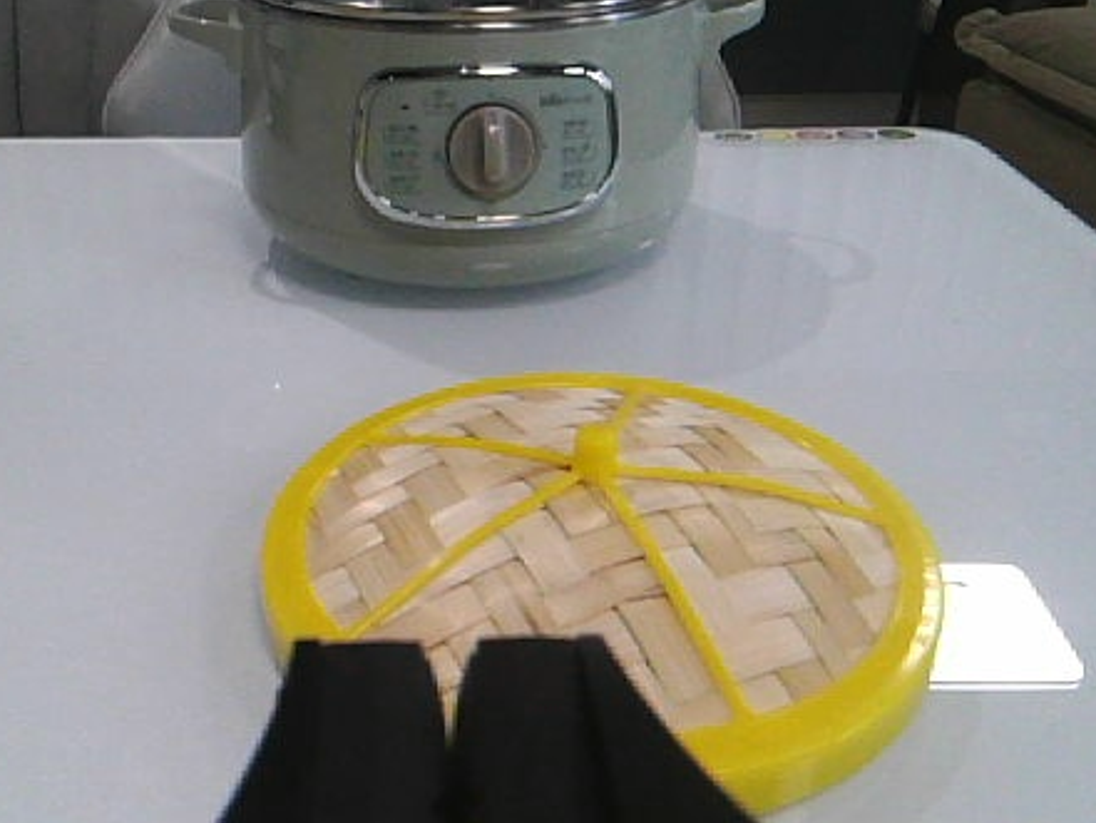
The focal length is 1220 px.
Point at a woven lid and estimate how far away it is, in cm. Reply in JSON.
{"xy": [674, 520], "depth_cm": 38.0}
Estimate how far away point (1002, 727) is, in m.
0.354
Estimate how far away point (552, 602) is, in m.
0.352
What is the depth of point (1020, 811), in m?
0.327
